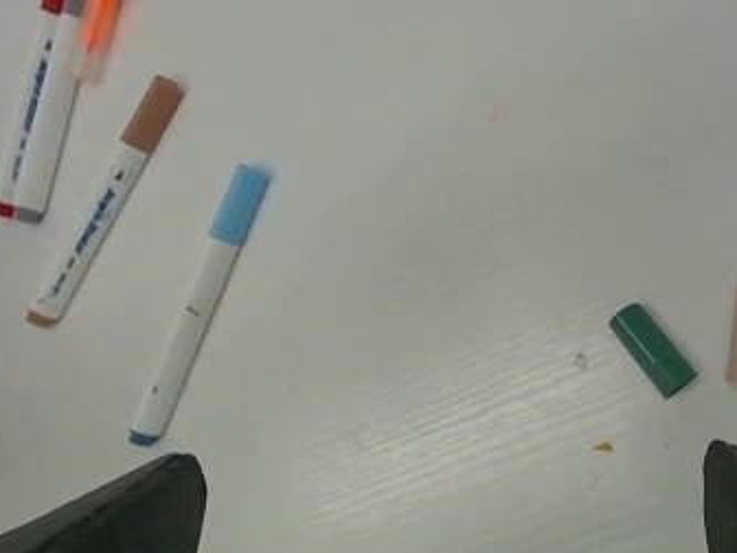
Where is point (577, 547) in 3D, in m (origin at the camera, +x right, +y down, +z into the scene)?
(0.068, 0.088, 0.271)

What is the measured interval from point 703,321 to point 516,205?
74 millimetres

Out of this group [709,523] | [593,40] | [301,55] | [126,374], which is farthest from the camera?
[126,374]

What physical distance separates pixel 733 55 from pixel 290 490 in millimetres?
218

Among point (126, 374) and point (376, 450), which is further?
point (126, 374)

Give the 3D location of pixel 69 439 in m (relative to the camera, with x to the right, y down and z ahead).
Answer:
(-0.130, 0.072, 0.391)

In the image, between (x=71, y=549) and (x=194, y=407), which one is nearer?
(x=71, y=549)

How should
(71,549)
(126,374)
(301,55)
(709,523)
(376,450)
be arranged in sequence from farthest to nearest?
(126,374), (301,55), (376,450), (709,523), (71,549)

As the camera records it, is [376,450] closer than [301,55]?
Yes

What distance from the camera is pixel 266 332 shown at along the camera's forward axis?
343 mm

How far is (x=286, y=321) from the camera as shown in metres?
0.338

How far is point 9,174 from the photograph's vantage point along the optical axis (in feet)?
1.355

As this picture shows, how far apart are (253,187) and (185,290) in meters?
0.053

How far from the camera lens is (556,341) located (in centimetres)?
28.3

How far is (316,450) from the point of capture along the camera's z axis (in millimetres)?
326

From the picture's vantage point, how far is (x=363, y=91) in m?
0.331

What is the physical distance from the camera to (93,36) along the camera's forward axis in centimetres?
39.7

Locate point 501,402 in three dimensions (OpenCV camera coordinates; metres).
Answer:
(0.045, 0.043, 0.290)

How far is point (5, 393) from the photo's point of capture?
1.354ft

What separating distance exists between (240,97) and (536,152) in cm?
12.9

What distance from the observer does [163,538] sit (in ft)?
0.436

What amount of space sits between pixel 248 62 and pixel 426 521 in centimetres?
19.2

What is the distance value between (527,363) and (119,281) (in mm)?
187
